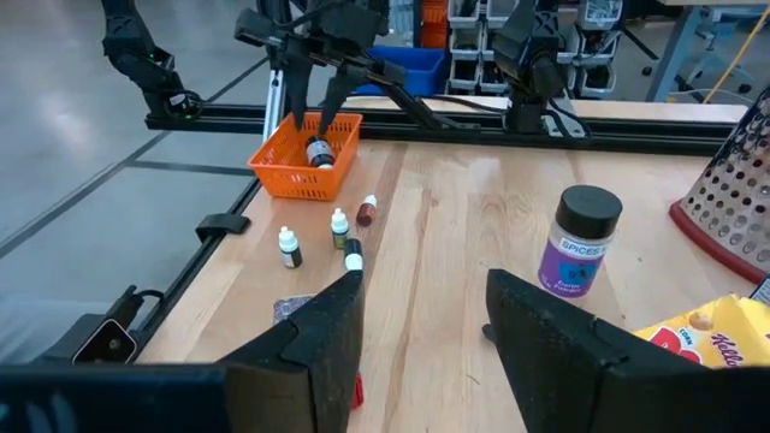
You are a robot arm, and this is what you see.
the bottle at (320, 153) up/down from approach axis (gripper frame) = 1.9 inches down.
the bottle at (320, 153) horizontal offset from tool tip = 4.0 inches left.
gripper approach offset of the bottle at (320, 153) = 16.9 inches.
